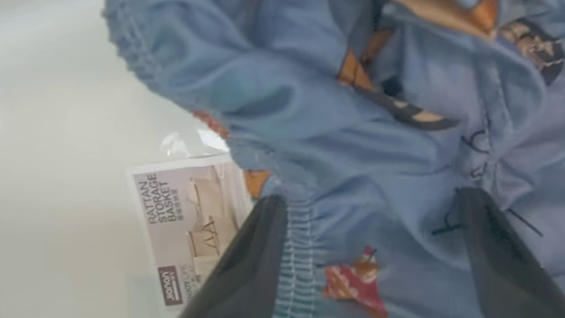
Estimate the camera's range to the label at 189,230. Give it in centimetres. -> Its depth is about 15.8 centimetres.
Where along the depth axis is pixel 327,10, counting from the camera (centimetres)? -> I'd estimate 8.6 centimetres.
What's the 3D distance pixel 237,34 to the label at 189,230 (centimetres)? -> approx 9.3 centimetres
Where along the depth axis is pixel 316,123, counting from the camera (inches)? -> 3.3 inches or so.
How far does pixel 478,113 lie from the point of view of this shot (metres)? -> Roughly 0.098 metres.
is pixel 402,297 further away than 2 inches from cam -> yes
